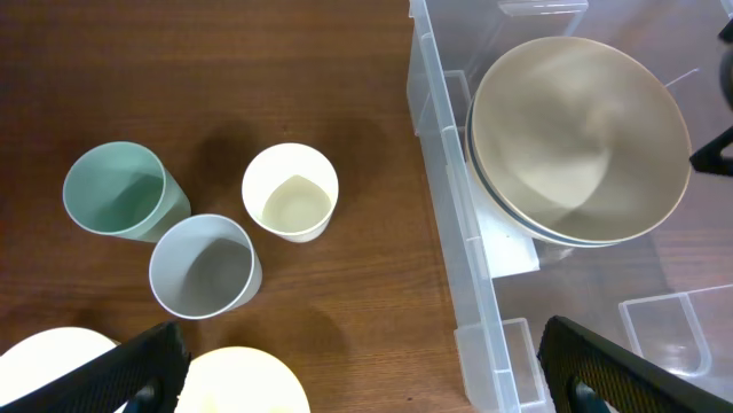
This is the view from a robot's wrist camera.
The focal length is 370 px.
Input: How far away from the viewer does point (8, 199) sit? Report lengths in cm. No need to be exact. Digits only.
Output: 36
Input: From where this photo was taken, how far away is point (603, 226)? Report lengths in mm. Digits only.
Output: 344
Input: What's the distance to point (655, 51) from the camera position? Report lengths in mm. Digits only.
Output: 378
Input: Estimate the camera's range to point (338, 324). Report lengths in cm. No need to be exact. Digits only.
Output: 35
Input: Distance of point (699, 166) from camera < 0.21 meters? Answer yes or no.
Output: no
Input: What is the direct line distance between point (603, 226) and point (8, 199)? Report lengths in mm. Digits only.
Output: 575
